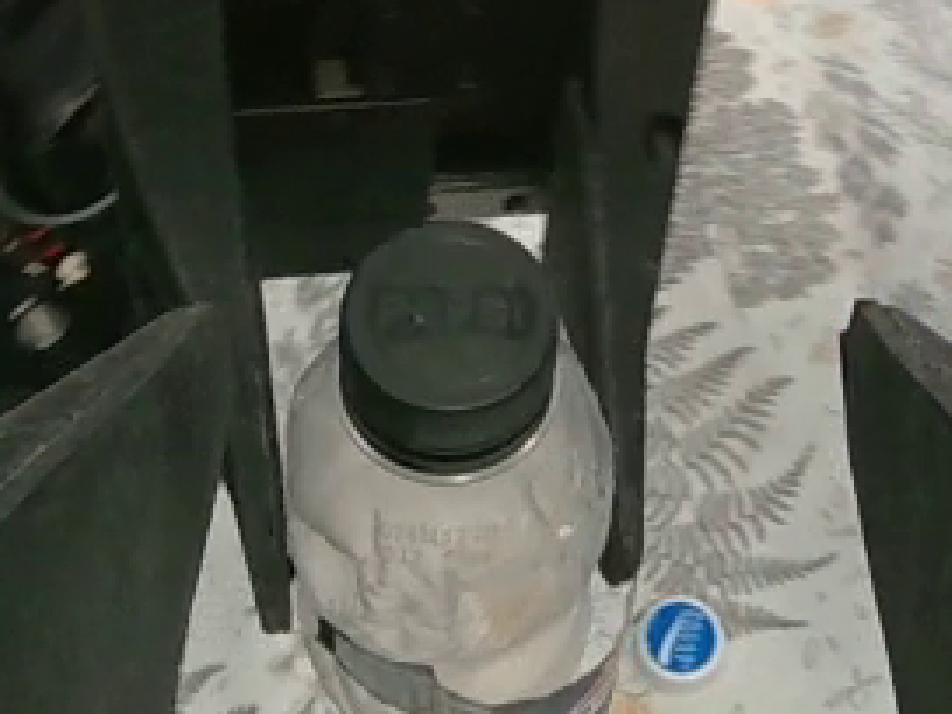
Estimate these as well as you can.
[request] Project the centers of the black cap at (446, 309) and the blue bottle cap at (677, 642) onto the image's horizontal axis. Which end of the resulting interval, right or left, comes from the blue bottle cap at (677, 642)?
[reply] right
[request] If a robot wrongly reported which side of the blue bottle cap at (677, 642) the black cap at (446, 309) is on, what did it report, left or right?
[reply] right
[request] If the camera's view of one object were obstructed by the other after lining them up, which would be getting obstructed, the blue bottle cap at (677, 642) or the black cap at (446, 309)?
[reply] the blue bottle cap
